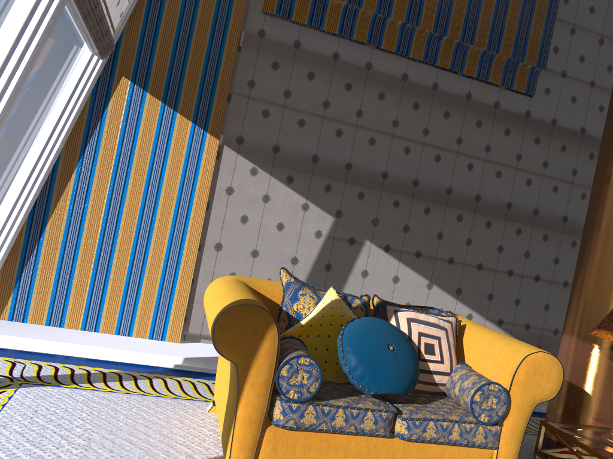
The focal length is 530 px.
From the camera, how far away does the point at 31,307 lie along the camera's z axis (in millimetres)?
4018

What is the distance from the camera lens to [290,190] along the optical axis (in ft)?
14.9

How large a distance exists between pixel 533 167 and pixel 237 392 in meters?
3.96

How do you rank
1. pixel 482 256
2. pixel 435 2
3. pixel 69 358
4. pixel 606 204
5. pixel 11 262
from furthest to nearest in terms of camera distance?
pixel 482 256
pixel 435 2
pixel 11 262
pixel 69 358
pixel 606 204

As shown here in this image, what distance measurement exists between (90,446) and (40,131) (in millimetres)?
9770

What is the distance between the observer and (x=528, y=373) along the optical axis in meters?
2.70

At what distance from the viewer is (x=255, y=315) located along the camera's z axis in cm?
235

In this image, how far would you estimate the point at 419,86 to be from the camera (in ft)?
15.7

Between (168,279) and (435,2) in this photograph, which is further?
(435,2)

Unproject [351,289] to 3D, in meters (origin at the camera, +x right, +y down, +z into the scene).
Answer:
(0.30, 0.49, 4.74)

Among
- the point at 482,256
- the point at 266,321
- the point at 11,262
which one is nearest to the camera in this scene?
the point at 266,321

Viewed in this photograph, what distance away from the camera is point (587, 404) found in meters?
3.37

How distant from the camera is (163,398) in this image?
10.7 ft

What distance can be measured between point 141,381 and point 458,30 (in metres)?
3.87

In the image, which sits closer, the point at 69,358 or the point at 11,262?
the point at 69,358

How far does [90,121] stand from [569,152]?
4407mm

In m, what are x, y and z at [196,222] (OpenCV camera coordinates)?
(-0.98, -0.10, 4.31)

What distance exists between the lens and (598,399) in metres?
3.34

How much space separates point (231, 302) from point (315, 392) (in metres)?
0.56

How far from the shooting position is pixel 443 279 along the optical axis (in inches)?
196

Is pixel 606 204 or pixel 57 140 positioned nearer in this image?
pixel 606 204

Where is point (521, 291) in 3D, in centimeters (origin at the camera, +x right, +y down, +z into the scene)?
(200, 55, 521)

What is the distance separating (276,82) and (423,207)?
1.73 meters
